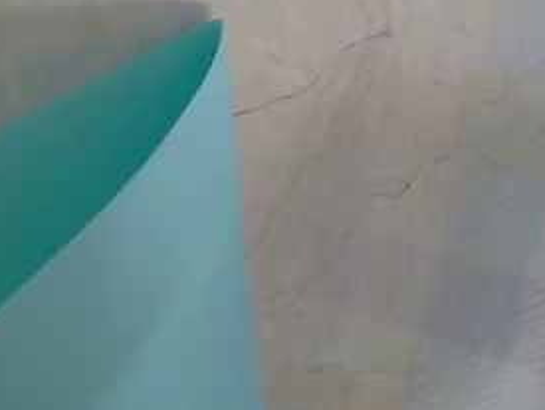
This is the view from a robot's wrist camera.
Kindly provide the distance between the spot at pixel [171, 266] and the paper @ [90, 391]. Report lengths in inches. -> Roughly 1.2 in in a straight line.
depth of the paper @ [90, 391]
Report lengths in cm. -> 12.1 cm from the camera.
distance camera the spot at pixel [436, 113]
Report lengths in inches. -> I'd say 9.8 in.
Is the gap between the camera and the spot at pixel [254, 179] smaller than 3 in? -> No
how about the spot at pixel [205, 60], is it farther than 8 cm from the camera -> Yes
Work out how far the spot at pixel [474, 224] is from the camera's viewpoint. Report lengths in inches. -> Looks like 12.2 in.
